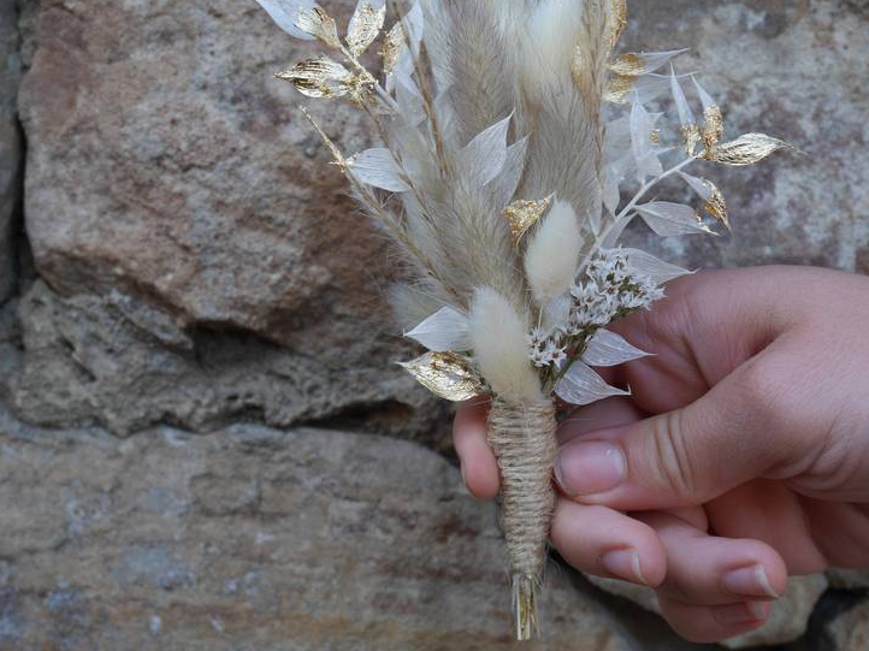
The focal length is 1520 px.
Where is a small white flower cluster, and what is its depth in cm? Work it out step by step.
Location: (595, 306)
Edges: (531, 361), (638, 270)
Size in pixels = √((638 - 531)² + (361 - 270)²) = 140 px
Physical size ≈ 3.7 cm
Distance = focal length · physical size / size in pixels = 1520 · 3.7 / 140 = 40.2 cm
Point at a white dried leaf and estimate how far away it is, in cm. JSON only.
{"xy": [367, 13], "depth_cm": 40.3}
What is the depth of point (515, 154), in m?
0.40
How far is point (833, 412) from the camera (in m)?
0.40
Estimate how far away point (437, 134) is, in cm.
39.2
